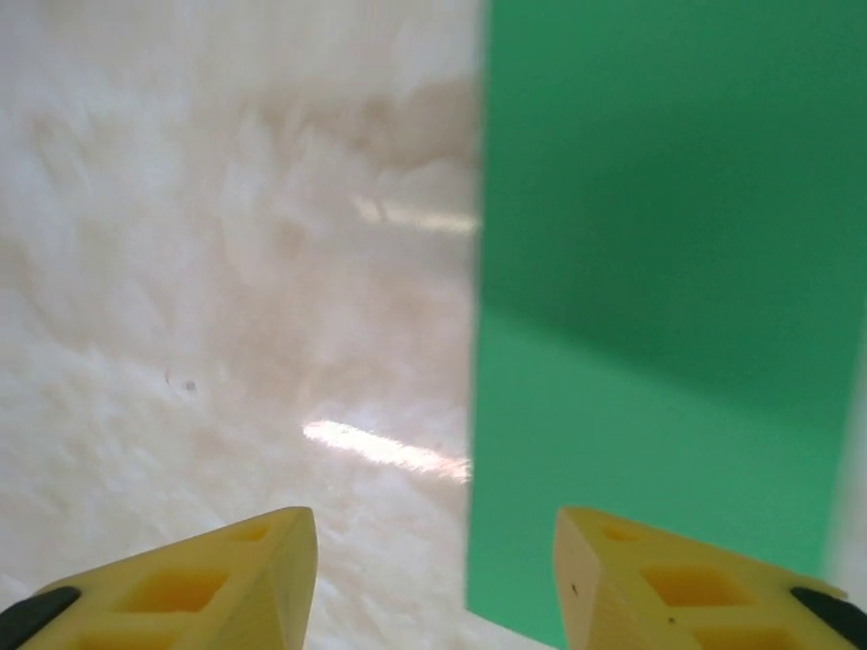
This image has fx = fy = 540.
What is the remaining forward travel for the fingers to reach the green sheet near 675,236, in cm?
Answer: 7.7 centimeters in the pointing direction.
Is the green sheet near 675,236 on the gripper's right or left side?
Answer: That's right.
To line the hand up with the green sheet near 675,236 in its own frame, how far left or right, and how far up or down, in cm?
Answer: Move 6.8 centimeters right and 3.1 centimeters up.
